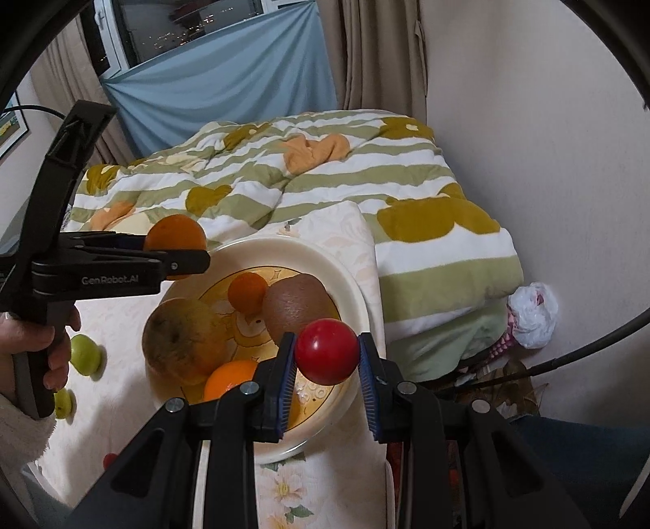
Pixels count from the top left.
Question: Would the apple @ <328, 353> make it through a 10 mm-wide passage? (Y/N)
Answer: N

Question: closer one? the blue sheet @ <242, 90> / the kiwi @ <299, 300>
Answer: the kiwi

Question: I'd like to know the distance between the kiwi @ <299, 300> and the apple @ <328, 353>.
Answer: 83 mm

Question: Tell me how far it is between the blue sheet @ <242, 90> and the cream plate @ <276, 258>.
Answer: 1332 mm

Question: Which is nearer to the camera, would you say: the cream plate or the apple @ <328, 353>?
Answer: the apple

